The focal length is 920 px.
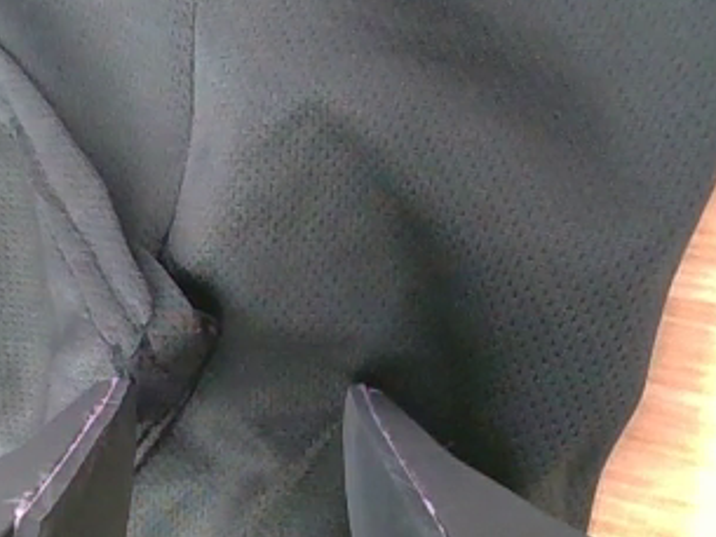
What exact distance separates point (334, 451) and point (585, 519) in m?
0.038

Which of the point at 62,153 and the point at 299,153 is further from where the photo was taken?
the point at 62,153

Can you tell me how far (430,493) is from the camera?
0.098m

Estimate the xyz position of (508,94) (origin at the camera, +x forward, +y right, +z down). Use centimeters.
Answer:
(12.9, 2.0, -2.4)

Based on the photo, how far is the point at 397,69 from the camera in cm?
13.2

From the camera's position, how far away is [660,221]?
0.123 metres

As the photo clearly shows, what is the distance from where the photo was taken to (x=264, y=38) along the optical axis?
139 mm

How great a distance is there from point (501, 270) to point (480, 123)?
2.0 cm

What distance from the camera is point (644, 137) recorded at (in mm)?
123

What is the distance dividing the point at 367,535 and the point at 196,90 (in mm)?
75

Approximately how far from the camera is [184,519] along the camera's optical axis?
0.497 feet

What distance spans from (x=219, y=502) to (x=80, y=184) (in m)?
0.060

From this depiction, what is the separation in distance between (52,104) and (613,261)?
4.01 inches

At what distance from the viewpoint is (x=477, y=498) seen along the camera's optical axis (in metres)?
0.097

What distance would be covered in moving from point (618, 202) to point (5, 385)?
115 millimetres

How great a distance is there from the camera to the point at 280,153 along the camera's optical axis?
136mm

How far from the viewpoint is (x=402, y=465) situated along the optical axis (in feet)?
0.350

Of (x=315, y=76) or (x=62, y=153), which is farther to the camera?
(x=62, y=153)

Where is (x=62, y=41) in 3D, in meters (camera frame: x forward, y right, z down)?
(0.164, -0.054, -0.042)

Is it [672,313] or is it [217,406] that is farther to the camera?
[217,406]

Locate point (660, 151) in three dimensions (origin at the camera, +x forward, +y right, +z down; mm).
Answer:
(123, 38, -15)
